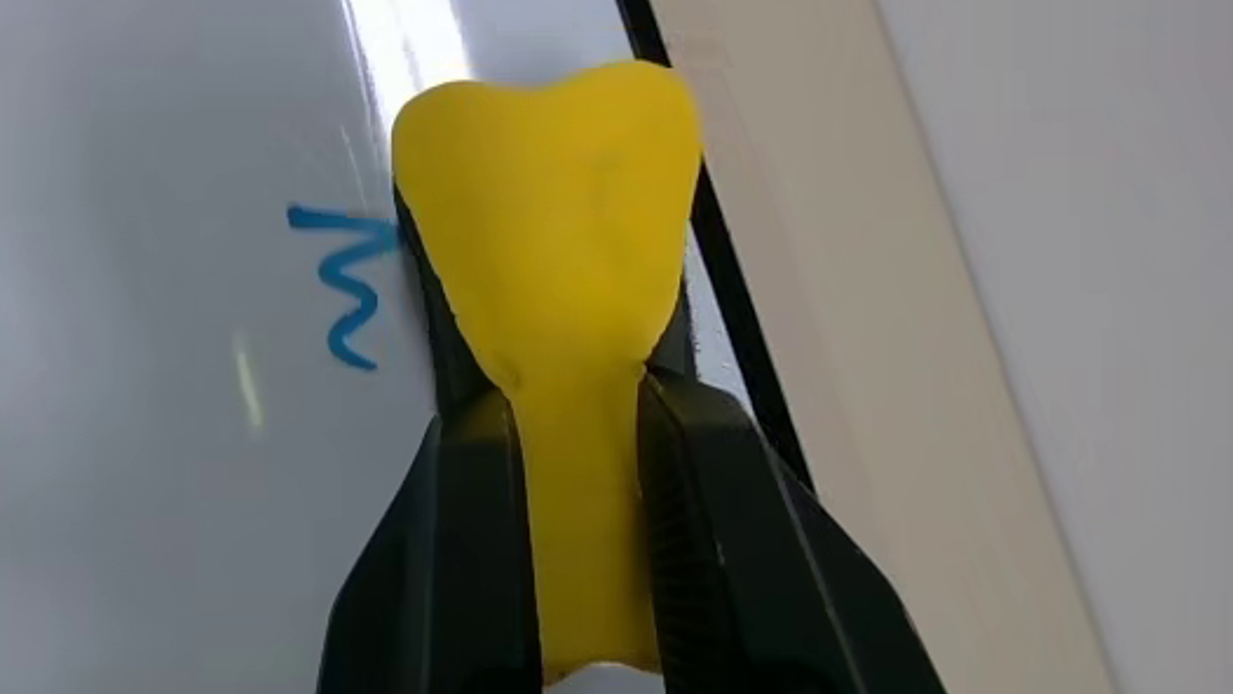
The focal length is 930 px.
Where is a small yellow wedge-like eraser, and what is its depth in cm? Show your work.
Pixel: (547, 195)
Endpoints: (539, 89), (606, 660)
Apparent size = √((606 - 539)² + (660 - 89)²) = 575 px
Real size ≈ 6.3 cm
Distance from the camera = focal length · real size / apparent size = 930 · 6.3 / 575 = 10.2 cm
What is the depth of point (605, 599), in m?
0.092
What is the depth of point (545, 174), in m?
0.104
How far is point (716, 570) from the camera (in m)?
0.067
